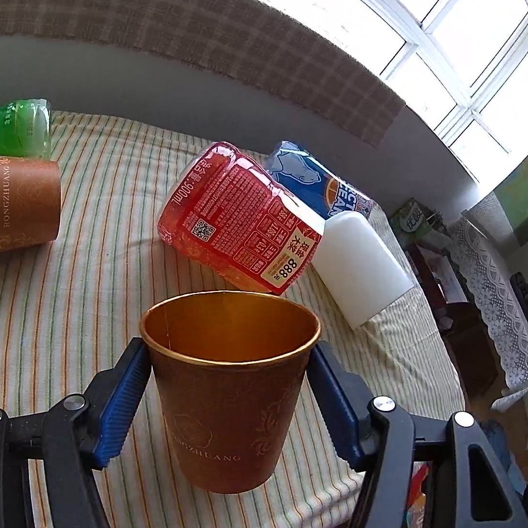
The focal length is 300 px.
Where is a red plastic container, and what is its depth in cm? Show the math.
Location: (240, 220)
Edge pixels: (179, 180), (306, 266)
Span in the image = sqrt((306 - 179)^2 + (266 - 180)^2) = 153 px
Real span: about 9.3 cm
Depth = focal length * real span / span in the image = 300 * 9.3 / 153 = 18.2 cm
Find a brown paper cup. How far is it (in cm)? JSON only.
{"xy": [231, 398], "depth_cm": 8.7}
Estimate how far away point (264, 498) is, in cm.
14.2
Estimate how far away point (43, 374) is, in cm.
13.2
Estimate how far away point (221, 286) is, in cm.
22.4
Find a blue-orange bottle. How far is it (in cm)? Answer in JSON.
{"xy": [317, 181], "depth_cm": 28.8}
